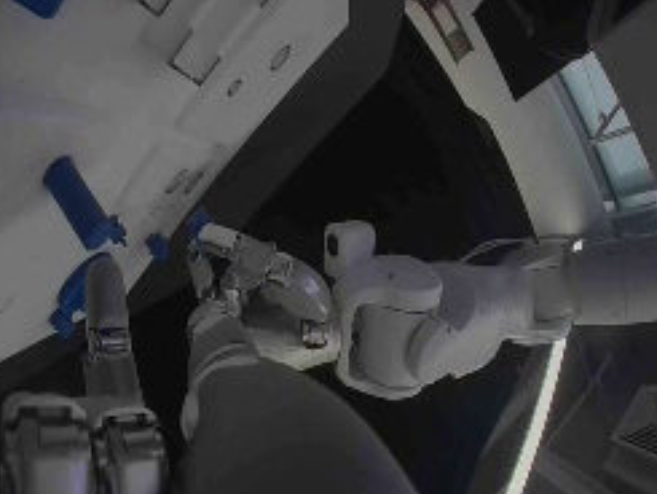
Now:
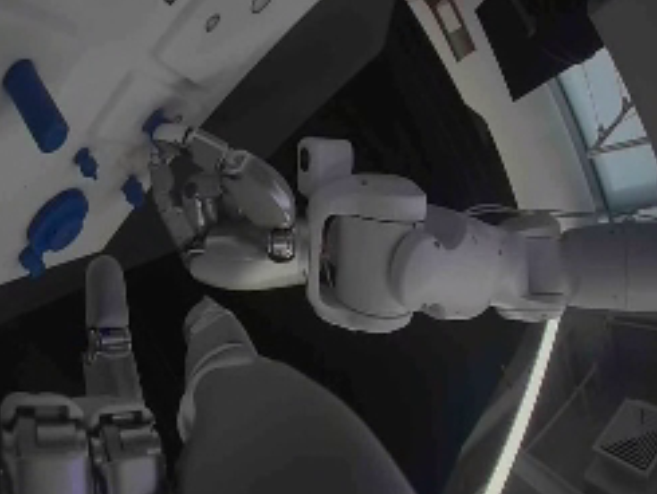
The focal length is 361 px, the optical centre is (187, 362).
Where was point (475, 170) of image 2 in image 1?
[481, 173]
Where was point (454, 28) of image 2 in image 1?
[451, 29]
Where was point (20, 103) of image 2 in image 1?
[60, 198]
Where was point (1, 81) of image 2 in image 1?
[41, 180]
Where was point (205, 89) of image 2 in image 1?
[224, 145]
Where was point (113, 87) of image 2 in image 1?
[141, 159]
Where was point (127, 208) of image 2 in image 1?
[149, 258]
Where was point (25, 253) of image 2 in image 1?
[55, 315]
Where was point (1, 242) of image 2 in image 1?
[34, 310]
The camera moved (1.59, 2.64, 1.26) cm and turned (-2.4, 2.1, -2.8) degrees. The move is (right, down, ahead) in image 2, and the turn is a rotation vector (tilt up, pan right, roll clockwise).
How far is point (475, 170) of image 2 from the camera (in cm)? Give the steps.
Match in image 1: (481, 173)
Lens distortion: too large to triangulate
Depth ≈ 135.1 cm
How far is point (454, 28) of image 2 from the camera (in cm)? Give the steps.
Match in image 1: (451, 29)
Lens distortion: too large to triangulate
Depth ≈ 198.7 cm
